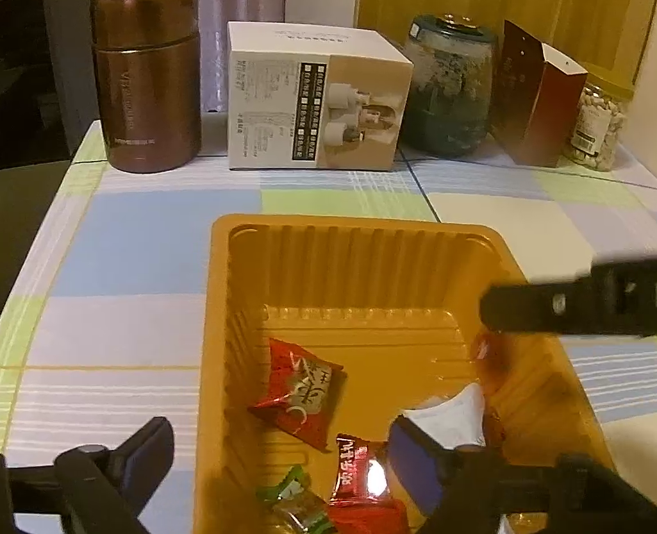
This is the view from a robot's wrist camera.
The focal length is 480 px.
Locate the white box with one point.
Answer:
(314, 95)
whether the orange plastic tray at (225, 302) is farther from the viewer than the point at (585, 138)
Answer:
no
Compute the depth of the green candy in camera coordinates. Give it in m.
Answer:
approx. 0.222 m
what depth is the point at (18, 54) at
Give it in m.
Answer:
approx. 0.528 m
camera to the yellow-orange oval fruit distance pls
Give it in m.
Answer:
not in the image
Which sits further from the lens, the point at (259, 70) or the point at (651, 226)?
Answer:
the point at (651, 226)
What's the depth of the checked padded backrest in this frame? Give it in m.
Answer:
can't see any checked padded backrest
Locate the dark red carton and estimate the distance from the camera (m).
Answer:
(540, 95), 0.517 m
